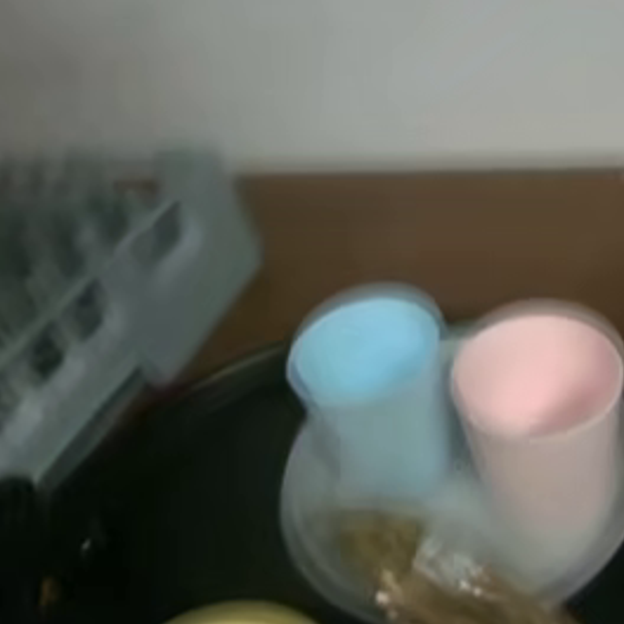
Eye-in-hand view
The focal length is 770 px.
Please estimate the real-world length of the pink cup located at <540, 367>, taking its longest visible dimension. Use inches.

4.4 in

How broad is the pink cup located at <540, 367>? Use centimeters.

6.3 cm

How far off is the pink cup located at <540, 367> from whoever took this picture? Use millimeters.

368 mm

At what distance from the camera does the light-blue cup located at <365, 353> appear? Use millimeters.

399 mm

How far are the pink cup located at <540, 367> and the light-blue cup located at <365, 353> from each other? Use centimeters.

9.1 cm

